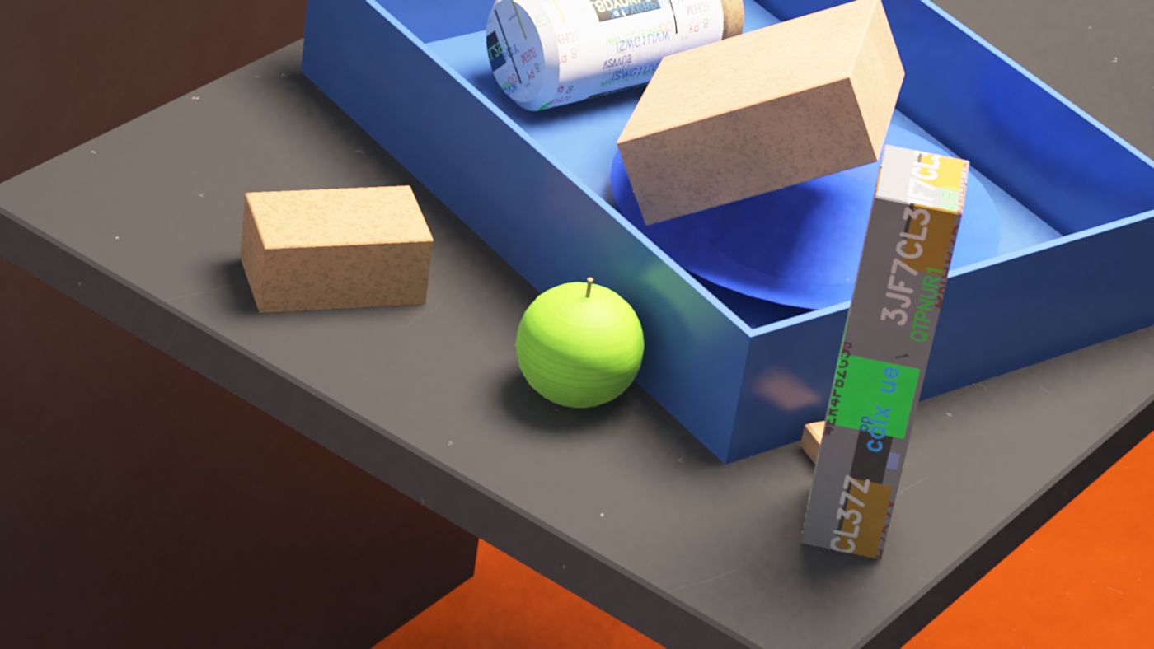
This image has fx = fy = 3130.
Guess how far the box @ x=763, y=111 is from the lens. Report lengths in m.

1.55

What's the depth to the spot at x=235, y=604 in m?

2.30

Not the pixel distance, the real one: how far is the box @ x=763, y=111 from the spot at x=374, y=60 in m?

0.24

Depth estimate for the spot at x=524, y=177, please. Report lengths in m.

1.59

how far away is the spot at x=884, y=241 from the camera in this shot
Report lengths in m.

1.36

